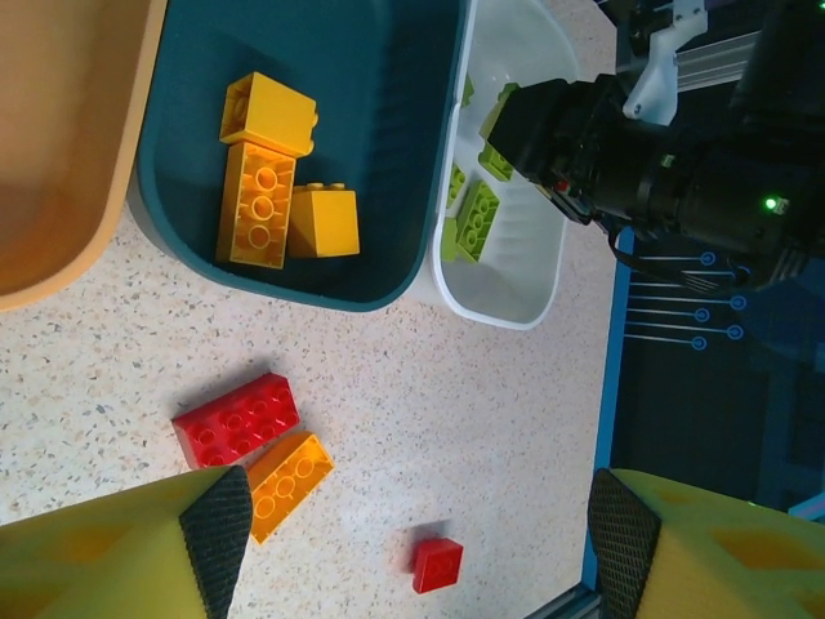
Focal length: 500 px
1. Where would you grab the adjoining orange-yellow brick near [259, 181], its right or left side, to pull it out toward the nearest side edge of the image?
(A) left (B) right
A
2. With 12 o'clock as straight ahead, which is closer to the direction of the adjoining orange-yellow brick near [259, 181] for a viewer in front of the camera looking back at it: 3 o'clock or 9 o'clock?
(A) 3 o'clock (B) 9 o'clock
A
3. Would turning the camera left reduce the error in centring the orange tub near [75, 57]?
(A) yes (B) no
A
